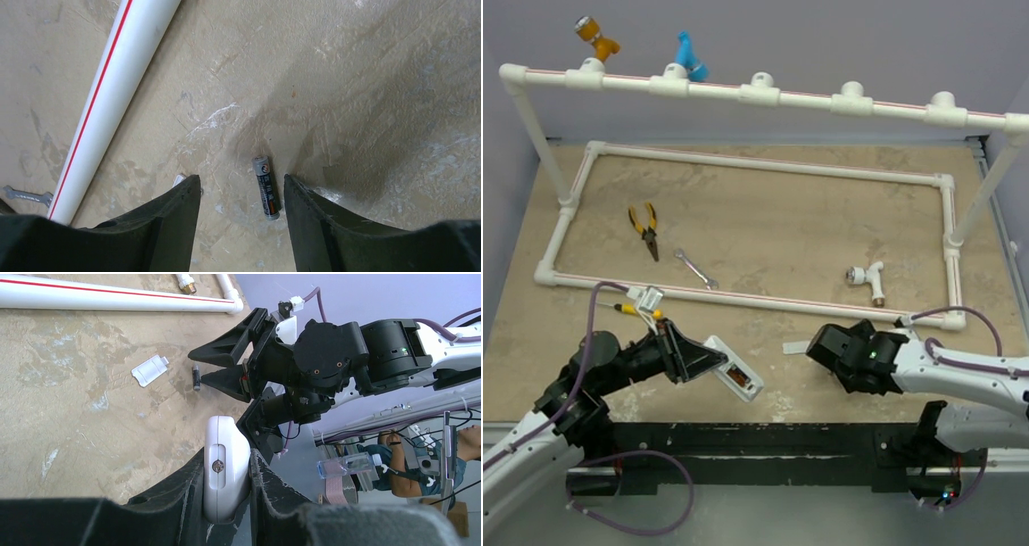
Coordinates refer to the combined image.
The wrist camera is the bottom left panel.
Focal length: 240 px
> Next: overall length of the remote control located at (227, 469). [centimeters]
5.2 centimetres.
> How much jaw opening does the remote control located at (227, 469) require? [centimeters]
2.1 centimetres.
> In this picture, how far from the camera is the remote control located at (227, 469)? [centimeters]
11.3 centimetres.
